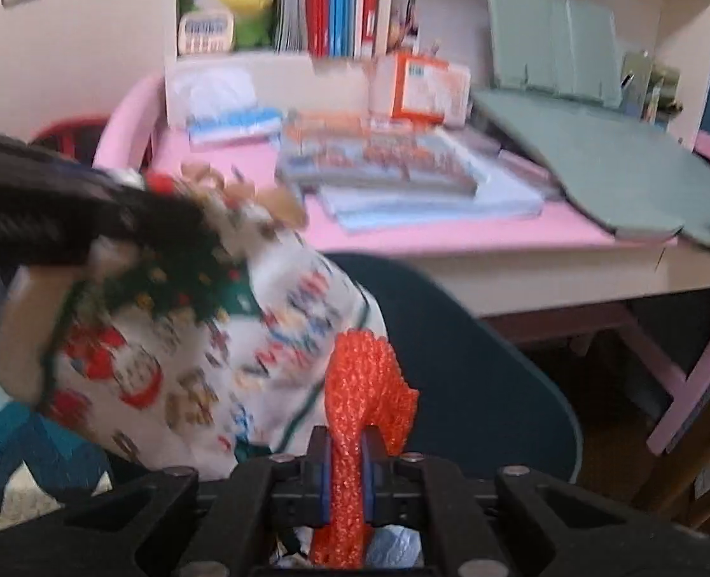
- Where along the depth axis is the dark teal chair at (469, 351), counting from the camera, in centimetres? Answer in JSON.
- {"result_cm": 29.1}
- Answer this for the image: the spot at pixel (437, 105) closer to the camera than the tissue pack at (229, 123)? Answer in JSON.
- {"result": false}
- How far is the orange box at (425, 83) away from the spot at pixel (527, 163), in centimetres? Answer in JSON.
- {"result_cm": 17.8}
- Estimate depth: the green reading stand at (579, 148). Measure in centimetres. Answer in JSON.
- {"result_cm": 55.7}
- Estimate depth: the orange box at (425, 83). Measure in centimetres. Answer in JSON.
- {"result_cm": 59.1}
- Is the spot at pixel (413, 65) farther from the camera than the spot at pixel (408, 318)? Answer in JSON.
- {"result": true}
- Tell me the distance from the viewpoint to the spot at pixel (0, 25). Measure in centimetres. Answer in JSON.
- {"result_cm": 56.1}
